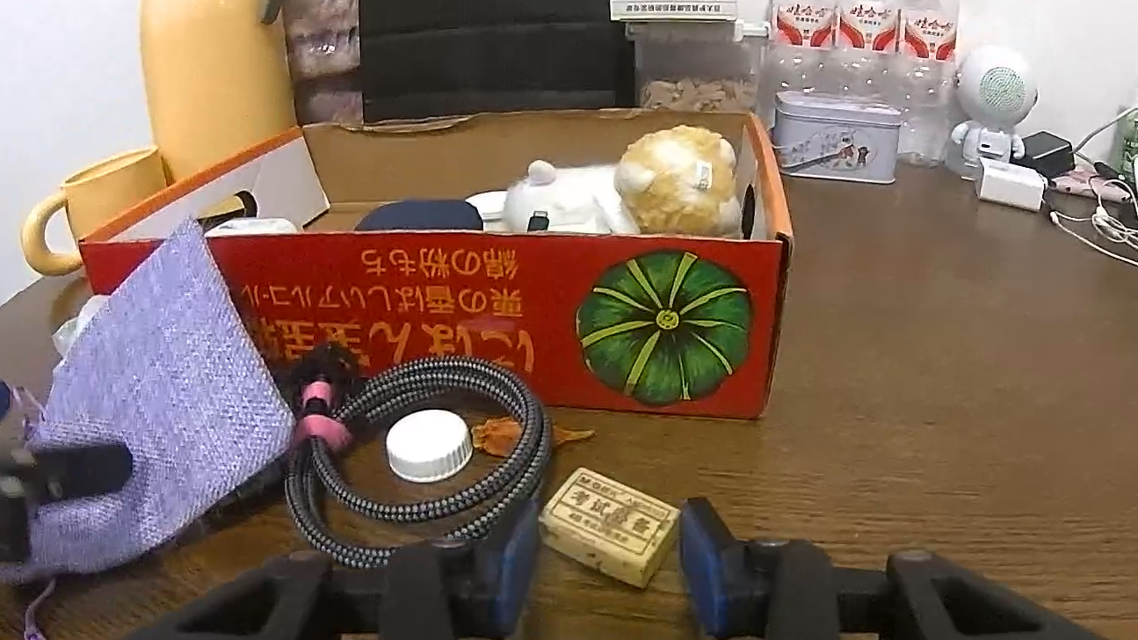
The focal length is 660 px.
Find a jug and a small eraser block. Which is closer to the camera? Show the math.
Jug: at (205, 28), depth ≈ 41.2 cm
Small eraser block: at (609, 526), depth ≈ 15.6 cm
Depths: 15.6 < 41.2
Answer: small eraser block
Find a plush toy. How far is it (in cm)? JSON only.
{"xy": [640, 183], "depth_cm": 27.5}
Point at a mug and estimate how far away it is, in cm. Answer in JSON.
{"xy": [88, 204], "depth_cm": 38.0}
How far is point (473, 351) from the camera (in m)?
0.237
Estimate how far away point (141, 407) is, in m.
0.190
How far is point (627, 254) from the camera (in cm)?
20.7
